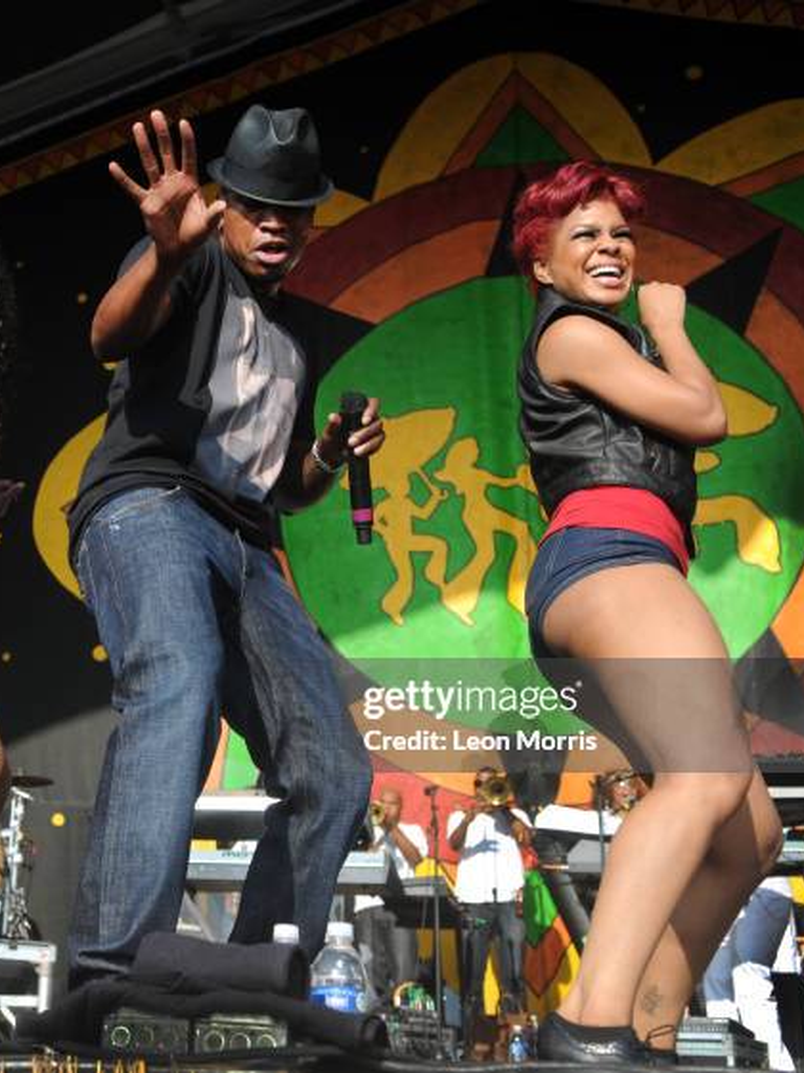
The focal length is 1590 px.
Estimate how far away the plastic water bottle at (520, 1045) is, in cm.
747.7
